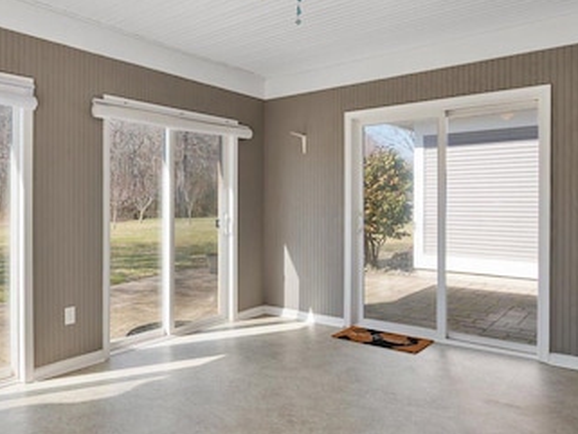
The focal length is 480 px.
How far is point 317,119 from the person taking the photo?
5290mm

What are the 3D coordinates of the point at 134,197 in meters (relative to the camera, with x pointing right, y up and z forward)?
(-1.40, 0.18, 4.14)

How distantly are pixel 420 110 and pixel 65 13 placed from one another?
324cm

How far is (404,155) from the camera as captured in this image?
498 cm

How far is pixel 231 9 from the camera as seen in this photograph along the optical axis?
11.6 feet

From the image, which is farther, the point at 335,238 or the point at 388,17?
the point at 335,238

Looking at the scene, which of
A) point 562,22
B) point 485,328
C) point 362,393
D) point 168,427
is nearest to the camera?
point 168,427

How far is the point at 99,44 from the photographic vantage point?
3.72 meters

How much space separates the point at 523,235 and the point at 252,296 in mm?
2687

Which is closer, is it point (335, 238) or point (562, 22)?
point (562, 22)

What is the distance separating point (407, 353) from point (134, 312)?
7.85ft

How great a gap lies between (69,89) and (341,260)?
3.14 m

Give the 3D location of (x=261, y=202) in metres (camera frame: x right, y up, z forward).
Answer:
(-0.35, 0.17, 5.64)

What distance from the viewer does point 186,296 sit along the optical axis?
475 centimetres

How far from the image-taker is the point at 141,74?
410 centimetres

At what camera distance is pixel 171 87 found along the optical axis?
174 inches

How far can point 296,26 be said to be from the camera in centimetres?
397

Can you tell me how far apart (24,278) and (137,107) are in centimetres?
171

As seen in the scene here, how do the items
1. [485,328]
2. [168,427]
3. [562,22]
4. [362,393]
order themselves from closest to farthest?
[168,427]
[362,393]
[562,22]
[485,328]

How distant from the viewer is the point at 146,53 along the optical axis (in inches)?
162

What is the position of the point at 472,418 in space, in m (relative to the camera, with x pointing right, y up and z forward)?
(1.05, -1.19, 3.15)

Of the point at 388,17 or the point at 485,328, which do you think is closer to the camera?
the point at 388,17

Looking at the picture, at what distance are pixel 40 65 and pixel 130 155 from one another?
1.08 m
